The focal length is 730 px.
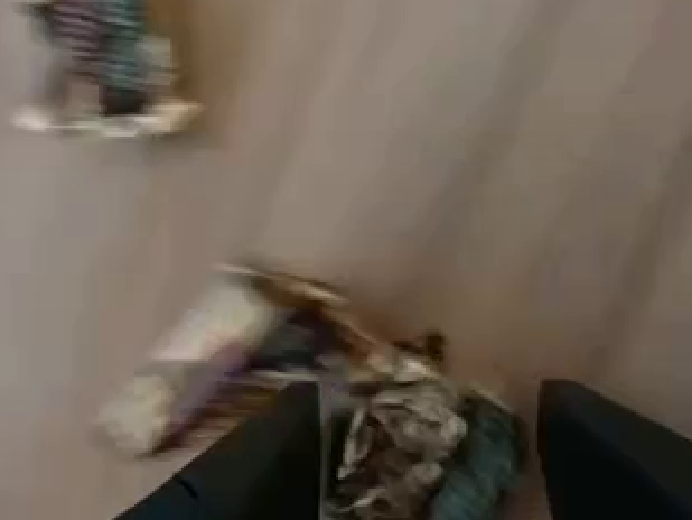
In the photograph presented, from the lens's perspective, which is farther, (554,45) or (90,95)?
(90,95)

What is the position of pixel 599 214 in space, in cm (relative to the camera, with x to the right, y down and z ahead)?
(3.9, -0.7, 11.1)

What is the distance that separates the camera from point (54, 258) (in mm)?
176

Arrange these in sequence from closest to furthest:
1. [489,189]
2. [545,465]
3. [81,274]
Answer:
[545,465] → [489,189] → [81,274]

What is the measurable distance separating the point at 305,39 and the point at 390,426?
7.7 cm

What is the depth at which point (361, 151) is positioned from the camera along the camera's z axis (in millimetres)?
134

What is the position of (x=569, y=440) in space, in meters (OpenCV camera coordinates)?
(0.028, 0.023, 0.089)

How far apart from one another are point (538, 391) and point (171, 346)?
61mm

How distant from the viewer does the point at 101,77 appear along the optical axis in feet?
0.486

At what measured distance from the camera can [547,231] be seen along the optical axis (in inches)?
4.52

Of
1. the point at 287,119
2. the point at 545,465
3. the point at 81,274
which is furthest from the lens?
the point at 81,274

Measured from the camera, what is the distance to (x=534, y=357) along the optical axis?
114mm

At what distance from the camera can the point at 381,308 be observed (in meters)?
0.129

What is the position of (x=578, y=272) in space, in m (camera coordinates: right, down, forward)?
(0.036, 0.002, 0.112)

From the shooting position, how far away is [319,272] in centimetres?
13.7

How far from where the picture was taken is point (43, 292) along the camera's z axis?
17.7cm

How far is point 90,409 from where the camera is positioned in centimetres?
16.6

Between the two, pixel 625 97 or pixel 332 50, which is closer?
pixel 625 97

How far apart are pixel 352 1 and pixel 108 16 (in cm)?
4.9

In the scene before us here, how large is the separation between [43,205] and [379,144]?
0.093 m

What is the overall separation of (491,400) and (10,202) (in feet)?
0.449

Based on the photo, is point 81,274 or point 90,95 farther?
point 81,274

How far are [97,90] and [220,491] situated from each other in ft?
0.344
